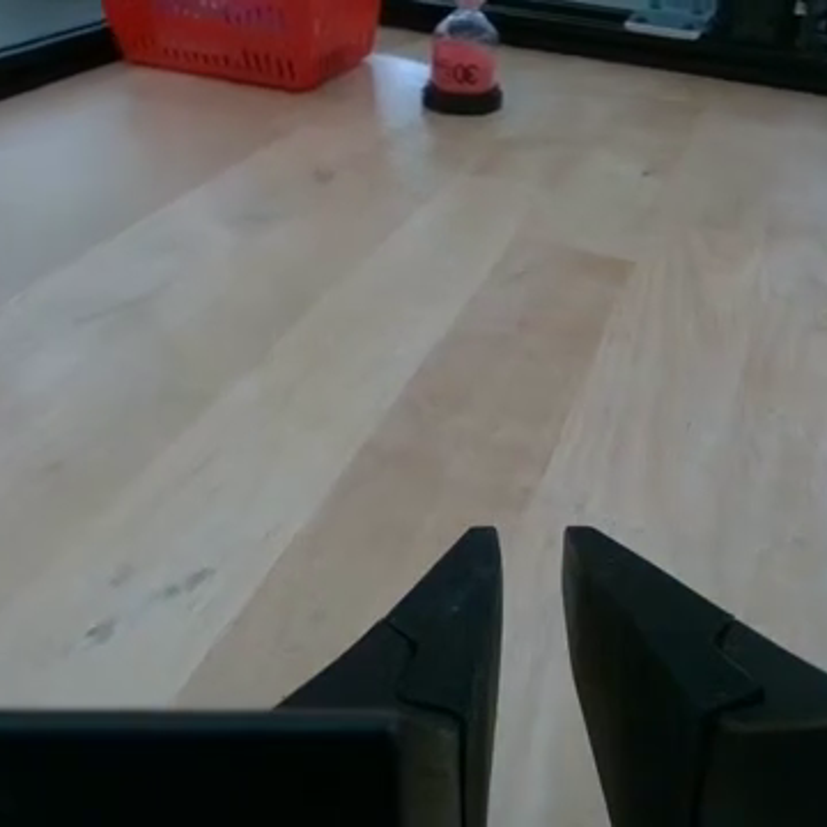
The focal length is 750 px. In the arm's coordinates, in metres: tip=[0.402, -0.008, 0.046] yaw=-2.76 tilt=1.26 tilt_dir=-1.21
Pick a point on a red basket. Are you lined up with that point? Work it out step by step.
Red basket: at (283, 44)
Where the gripper would land if lowered straight down: (487, 736)
Offset right in the image ≈ -0.107 m
Offset up in the image ≈ 0.375 m
Image right, in the arm's axes = (cos(yaw), sin(yaw)) = (cos(-2.76), sin(-2.76)) = (-0.928, -0.372)
Image up, in the arm's axes = (-sin(yaw), cos(yaw)) = (0.372, -0.928)
Move = offset right · image right + offset up · image up = -0.107 · (-0.928, -0.372) + 0.375 · (0.372, -0.928) = (0.239, -0.308) m
Goal = tip + move = (0.402, -0.008) + (0.239, -0.308) = (0.641, -0.316) m
Distance to move = √(0.239² + (-0.308)²) = 0.390 m
Lined up (within 0.02 m)? 0.390 ≥ 0.02, so no
